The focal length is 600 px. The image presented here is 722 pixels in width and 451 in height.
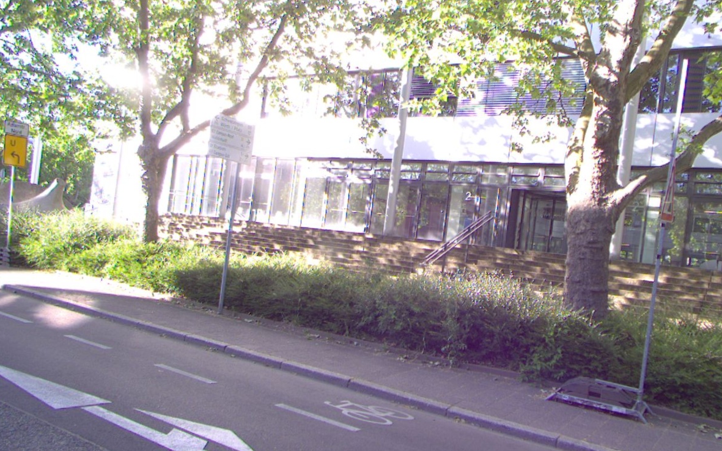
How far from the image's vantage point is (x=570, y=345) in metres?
7.81

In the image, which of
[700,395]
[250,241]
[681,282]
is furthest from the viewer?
[250,241]

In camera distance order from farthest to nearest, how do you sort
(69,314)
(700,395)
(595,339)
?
1. (69,314)
2. (595,339)
3. (700,395)

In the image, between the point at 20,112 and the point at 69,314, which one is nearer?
the point at 69,314

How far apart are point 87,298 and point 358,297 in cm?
531

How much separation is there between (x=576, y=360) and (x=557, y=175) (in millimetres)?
19525

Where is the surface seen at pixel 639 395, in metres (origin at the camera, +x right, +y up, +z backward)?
(3.54, -2.08, -7.33)

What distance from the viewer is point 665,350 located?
7.65 m

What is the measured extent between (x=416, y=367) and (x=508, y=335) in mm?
1370

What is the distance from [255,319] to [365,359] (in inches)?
123

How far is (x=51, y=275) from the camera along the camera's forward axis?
14.9m

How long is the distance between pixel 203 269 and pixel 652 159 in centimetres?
1472

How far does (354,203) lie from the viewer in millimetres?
30748

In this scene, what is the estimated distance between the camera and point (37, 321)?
9.23m

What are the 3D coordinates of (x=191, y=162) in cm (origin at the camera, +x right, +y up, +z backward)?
(-901, 321, -3314)

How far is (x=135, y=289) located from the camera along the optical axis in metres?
13.3

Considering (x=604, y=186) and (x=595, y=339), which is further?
(x=604, y=186)

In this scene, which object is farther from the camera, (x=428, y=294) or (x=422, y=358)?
(x=428, y=294)

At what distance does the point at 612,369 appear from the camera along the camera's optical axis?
7.50 metres

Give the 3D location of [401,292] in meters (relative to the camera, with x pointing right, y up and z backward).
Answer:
(0.67, -1.04, -9.61)

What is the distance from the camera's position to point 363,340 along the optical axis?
9824mm

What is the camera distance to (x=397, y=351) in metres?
9.25

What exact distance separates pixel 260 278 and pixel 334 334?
2.33 meters
